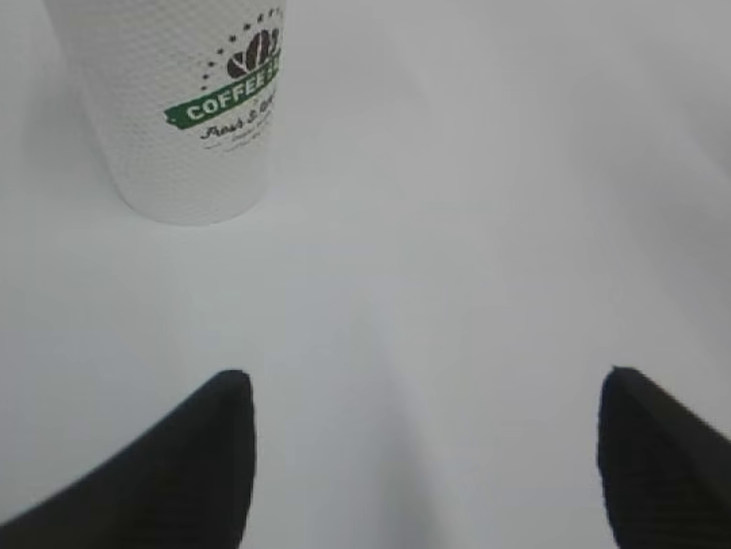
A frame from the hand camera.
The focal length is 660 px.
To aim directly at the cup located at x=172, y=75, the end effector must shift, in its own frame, up.
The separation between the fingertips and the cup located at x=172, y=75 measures 0.131 m.
